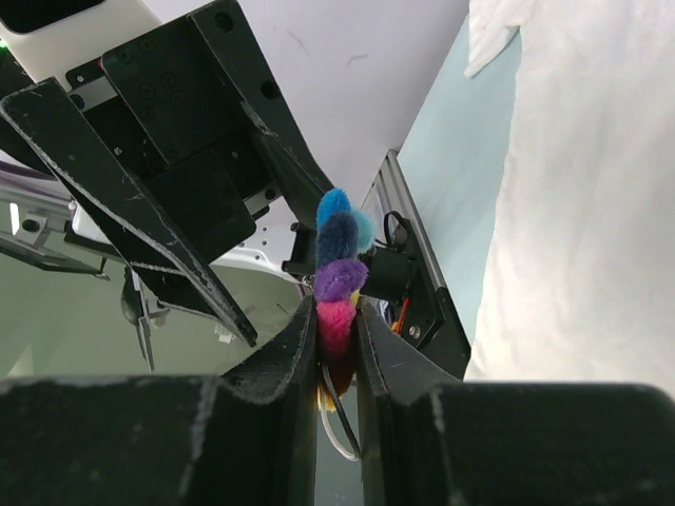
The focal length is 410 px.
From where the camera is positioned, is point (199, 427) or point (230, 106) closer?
point (199, 427)

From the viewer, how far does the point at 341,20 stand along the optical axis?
1.982 ft

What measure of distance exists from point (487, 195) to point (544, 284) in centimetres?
13.0

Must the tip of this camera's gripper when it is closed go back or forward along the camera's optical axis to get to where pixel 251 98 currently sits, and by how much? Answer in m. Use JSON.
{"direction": "forward", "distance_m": 0.020}

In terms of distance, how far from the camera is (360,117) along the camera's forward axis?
700 millimetres

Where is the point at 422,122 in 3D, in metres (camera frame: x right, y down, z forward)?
(0.123, -0.204, 0.630)

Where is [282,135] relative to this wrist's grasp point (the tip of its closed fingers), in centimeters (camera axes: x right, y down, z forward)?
(-2.3, -6.6, 1.8)

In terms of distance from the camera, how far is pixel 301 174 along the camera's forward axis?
17.1cm

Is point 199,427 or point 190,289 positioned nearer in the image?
point 199,427

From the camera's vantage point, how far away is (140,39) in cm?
16.7

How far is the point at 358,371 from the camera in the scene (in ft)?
0.368

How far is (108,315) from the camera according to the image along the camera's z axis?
5.137 ft

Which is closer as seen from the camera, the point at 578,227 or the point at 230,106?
the point at 230,106

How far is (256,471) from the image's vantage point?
0.168 ft

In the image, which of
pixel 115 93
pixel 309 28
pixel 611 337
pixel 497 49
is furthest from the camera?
pixel 309 28

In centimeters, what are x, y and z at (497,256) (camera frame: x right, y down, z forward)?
(13.6, 0.1, 36.1)

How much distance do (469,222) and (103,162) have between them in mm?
352

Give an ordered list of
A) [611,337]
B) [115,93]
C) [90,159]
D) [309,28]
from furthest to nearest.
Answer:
1. [309,28]
2. [611,337]
3. [115,93]
4. [90,159]

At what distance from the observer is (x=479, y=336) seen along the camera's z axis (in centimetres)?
35.4

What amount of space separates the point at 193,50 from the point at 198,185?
0.059m

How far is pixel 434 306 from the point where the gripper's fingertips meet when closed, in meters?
0.300

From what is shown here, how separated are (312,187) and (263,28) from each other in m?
0.543

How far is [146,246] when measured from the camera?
17.5 cm

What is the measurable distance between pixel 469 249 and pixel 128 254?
0.321m

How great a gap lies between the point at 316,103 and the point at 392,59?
139 millimetres

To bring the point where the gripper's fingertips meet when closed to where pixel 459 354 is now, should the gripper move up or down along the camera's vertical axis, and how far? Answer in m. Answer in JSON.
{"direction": "down", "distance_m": 0.074}

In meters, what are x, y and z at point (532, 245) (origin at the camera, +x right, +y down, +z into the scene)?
(0.150, -0.008, 0.325)
